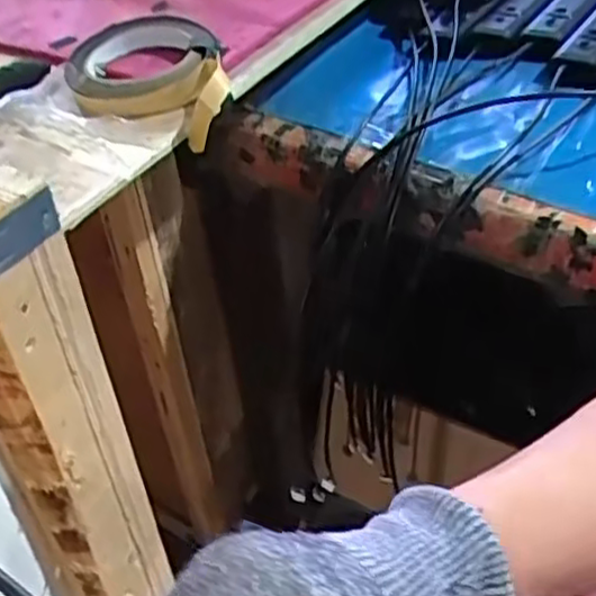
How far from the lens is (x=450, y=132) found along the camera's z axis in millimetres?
604

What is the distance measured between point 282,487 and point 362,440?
0.32 m

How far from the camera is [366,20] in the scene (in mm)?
701

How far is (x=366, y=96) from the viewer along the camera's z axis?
66.1 centimetres

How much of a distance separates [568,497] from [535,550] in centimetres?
2.2

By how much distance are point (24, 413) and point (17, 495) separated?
3.02 inches

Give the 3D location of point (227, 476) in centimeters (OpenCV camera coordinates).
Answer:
(-9.3, 23.4, 103.9)

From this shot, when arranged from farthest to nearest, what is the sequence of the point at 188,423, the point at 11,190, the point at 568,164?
the point at 188,423
the point at 568,164
the point at 11,190

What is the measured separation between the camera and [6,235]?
1.241 ft

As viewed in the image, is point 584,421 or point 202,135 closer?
point 584,421

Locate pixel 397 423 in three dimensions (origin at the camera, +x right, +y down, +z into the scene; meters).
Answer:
(0.115, 0.145, 0.914)

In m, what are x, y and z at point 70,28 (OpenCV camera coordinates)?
(-0.197, -0.232, 0.665)

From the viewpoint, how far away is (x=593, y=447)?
0.970 ft

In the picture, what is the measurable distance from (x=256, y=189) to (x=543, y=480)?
1.498 feet

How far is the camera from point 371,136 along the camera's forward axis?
62.0 cm

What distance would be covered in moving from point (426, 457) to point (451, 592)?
2.288ft

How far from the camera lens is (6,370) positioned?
415mm

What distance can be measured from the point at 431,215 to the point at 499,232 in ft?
0.18

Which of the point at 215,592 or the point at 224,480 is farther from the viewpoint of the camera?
the point at 224,480

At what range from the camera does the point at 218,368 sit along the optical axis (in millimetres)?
890

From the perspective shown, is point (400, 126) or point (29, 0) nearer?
point (400, 126)

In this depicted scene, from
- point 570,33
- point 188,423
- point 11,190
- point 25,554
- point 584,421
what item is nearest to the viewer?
point 584,421

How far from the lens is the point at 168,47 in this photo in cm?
58.9
